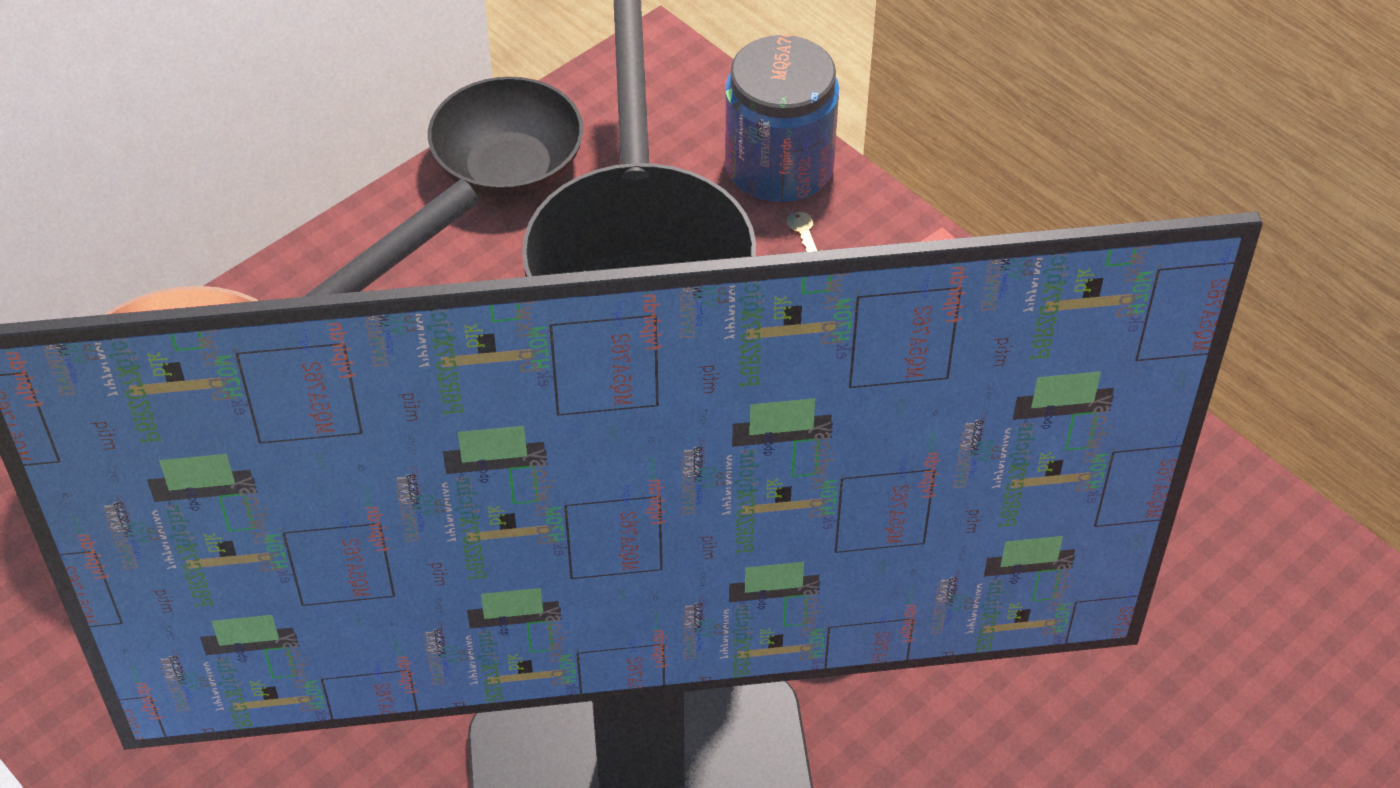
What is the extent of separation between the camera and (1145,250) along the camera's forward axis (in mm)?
1031

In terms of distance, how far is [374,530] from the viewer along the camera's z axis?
44.60 inches

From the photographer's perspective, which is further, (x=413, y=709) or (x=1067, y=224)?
(x=1067, y=224)

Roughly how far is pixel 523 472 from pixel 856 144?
1606mm

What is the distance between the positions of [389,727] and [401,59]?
878 millimetres

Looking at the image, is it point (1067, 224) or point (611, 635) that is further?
point (1067, 224)

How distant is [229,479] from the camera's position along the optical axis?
108.4 centimetres

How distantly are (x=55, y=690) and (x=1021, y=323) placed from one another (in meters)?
0.751

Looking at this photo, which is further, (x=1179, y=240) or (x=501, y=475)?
(x=501, y=475)

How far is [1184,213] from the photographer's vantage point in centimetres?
197.8

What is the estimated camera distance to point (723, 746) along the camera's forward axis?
1427 millimetres

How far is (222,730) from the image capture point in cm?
127.0

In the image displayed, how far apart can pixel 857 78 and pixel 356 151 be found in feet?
2.597

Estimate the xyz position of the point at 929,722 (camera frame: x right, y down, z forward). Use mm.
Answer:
(153, 218, 1450)

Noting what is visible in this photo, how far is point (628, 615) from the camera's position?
1.225 meters

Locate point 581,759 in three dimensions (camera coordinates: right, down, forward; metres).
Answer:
(-0.077, 0.238, 1.421)

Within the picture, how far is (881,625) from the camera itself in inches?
49.84

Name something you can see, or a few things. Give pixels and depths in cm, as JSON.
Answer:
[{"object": "bowl", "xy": [506, 135], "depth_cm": 178.4}, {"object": "key", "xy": [802, 228], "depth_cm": 172.2}]
